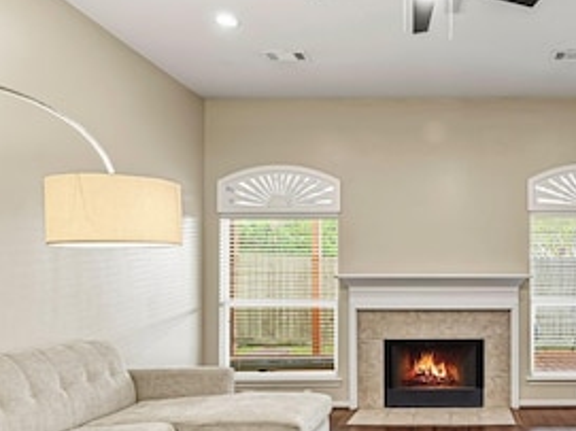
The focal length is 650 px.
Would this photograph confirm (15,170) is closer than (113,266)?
Yes

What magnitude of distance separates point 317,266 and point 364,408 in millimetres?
1471

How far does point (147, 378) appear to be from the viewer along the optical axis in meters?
4.56

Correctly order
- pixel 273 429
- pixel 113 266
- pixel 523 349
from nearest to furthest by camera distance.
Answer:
pixel 273 429
pixel 113 266
pixel 523 349

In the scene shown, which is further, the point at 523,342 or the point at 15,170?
the point at 523,342

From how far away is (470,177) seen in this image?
20.2ft

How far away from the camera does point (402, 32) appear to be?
471cm

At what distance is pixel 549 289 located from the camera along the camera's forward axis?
19.6ft

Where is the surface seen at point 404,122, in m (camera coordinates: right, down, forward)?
(1.17, -0.91, 6.34)

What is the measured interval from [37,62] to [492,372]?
451 cm

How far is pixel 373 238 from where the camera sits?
6318 millimetres

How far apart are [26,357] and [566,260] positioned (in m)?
4.68

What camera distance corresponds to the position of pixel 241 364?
6.51m

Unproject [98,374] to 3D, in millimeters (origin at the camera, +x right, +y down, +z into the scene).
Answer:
(-1139, 1006, 4218)

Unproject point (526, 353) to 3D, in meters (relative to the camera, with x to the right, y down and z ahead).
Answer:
(2.33, 1.35, 5.94)

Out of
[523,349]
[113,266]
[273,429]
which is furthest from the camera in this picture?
[523,349]

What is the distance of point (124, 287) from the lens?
512cm

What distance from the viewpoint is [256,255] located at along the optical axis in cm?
660

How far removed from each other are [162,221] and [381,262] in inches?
136

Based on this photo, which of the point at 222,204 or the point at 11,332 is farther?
the point at 222,204

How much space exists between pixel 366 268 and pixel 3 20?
3.62 m

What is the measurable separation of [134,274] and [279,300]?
1.67 meters

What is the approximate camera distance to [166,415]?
396cm
